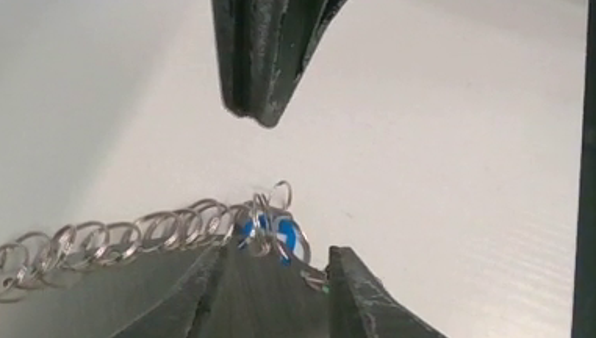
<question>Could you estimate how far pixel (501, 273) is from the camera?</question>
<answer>about 0.286 m</answer>
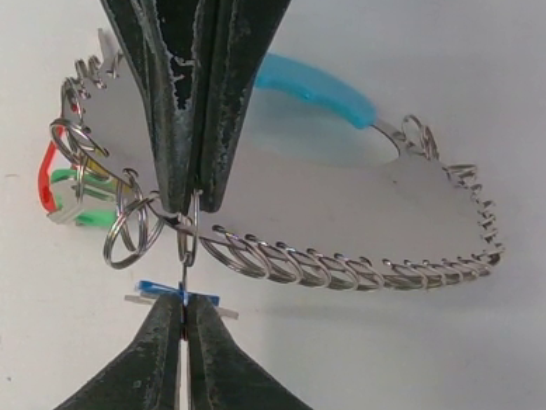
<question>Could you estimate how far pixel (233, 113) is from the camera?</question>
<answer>about 0.124 m</answer>
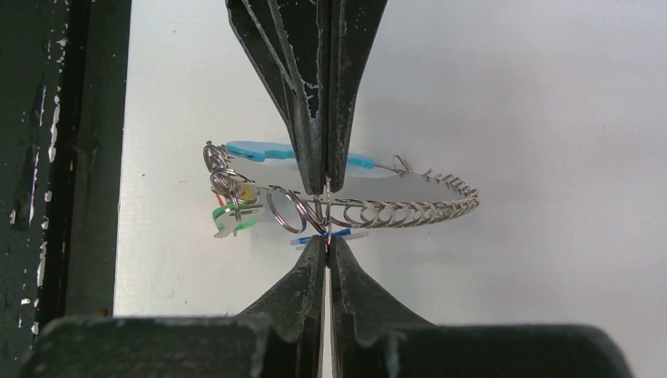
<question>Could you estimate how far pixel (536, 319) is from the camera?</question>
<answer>about 0.299 m</answer>
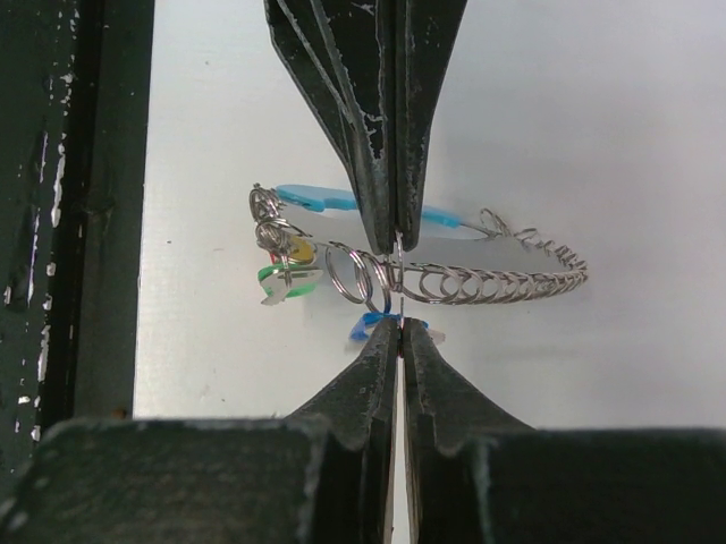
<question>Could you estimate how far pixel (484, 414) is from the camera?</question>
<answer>about 0.077 m</answer>
